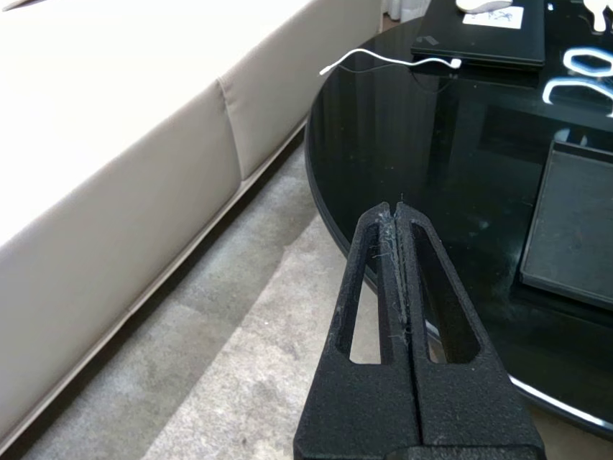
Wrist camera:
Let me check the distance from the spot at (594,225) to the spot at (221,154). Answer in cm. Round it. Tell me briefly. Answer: The Euclidean distance from the spot at (594,225) to the spot at (221,154) measures 71 centimetres.
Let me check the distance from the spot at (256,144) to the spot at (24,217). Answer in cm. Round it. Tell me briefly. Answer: The Euclidean distance from the spot at (256,144) to the spot at (24,217) measures 55 centimetres.
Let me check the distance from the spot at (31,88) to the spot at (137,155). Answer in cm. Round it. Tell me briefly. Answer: The Euclidean distance from the spot at (31,88) to the spot at (137,155) measures 28 centimetres.
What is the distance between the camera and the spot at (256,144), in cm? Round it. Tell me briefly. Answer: Measured from the camera, the spot at (256,144) is 109 centimetres away.
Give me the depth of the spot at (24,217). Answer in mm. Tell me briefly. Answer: The depth of the spot at (24,217) is 626 millimetres.
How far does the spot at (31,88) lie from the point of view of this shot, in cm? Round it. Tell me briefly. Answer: The distance from the camera to the spot at (31,88) is 87 centimetres.
